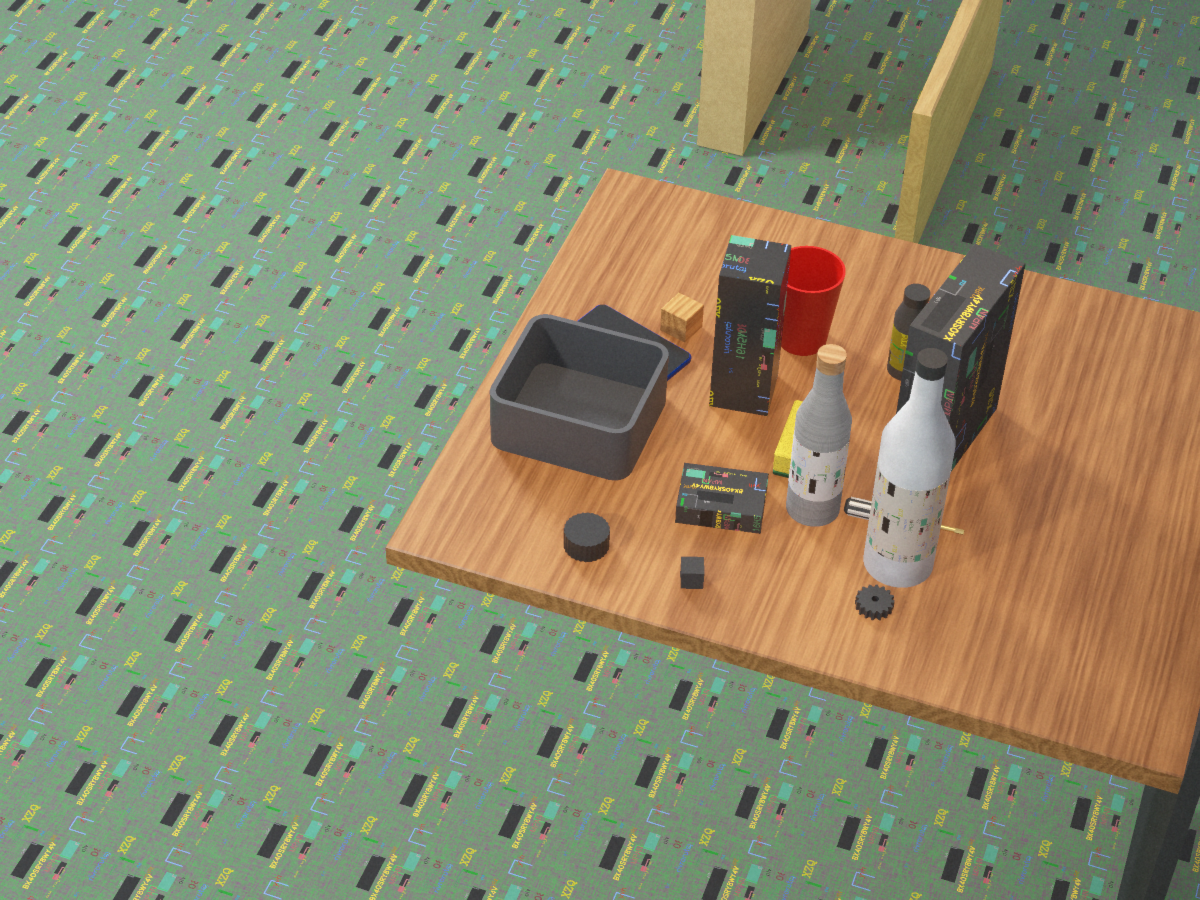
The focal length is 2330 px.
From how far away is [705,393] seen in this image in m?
2.708

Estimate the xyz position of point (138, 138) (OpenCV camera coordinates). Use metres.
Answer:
(-0.892, -0.602, 4.504)

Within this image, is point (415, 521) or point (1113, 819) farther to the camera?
point (1113, 819)

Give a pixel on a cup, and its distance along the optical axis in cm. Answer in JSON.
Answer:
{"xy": [811, 298], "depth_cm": 267.7}

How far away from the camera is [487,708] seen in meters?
3.536

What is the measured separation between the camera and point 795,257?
2.732 metres

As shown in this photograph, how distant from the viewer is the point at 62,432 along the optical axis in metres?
3.933

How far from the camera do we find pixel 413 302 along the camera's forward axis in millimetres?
4185

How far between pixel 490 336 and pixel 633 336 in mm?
1483

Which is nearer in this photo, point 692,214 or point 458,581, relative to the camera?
point 458,581

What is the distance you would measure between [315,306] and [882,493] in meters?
1.947

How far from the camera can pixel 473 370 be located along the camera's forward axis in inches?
159.97

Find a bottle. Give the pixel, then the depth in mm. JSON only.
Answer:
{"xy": [911, 481], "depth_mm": 2387}

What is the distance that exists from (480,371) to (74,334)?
2.370 ft

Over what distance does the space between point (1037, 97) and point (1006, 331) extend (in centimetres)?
219.1

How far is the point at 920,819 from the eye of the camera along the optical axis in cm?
340.8

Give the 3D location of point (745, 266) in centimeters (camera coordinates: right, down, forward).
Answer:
(16.0, -20.2, 256.1)

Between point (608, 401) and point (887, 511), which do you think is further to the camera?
point (608, 401)

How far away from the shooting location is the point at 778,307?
100.91 inches
